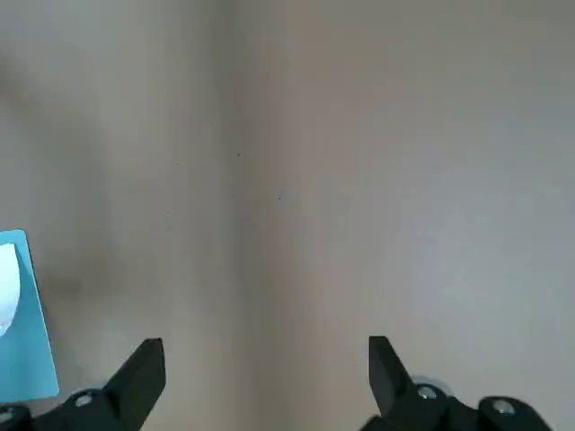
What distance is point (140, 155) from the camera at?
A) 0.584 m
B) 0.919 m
A
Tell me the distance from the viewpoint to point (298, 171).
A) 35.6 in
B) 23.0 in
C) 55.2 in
B
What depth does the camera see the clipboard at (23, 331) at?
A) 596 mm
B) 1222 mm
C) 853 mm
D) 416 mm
A
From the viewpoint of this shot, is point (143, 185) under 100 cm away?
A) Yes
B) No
A
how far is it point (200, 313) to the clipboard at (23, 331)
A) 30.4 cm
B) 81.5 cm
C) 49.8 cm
A
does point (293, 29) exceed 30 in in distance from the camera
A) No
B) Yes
A
